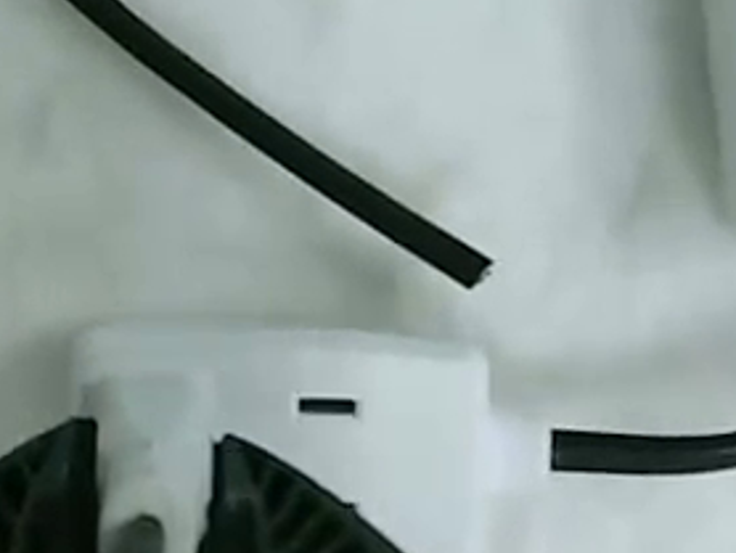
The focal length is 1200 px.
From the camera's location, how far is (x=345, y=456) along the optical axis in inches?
5.69

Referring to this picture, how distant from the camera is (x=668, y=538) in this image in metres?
0.160

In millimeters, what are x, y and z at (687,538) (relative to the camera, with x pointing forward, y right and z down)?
(160, 40, 33)

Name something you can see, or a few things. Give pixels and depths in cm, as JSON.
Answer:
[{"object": "white rectangular outlet block", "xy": [369, 435], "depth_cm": 14.6}]

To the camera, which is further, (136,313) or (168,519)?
(136,313)

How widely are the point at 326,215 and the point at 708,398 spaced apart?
0.053m

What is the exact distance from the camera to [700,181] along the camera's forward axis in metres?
0.160

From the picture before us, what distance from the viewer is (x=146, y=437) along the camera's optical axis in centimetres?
12.7

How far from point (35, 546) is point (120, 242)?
58 millimetres

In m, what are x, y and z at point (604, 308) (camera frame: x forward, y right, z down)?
(0.160, 0.030, 0.004)

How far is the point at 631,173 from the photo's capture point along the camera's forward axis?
16.0 cm

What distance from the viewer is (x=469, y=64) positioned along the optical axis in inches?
6.31

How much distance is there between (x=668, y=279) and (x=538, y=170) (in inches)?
0.83

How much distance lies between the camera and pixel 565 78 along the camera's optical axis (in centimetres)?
16.0

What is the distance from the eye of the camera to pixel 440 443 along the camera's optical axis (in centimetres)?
14.8

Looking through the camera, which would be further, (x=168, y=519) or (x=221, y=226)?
(x=221, y=226)

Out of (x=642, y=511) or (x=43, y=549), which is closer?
(x=43, y=549)

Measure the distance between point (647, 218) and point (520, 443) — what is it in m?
0.033
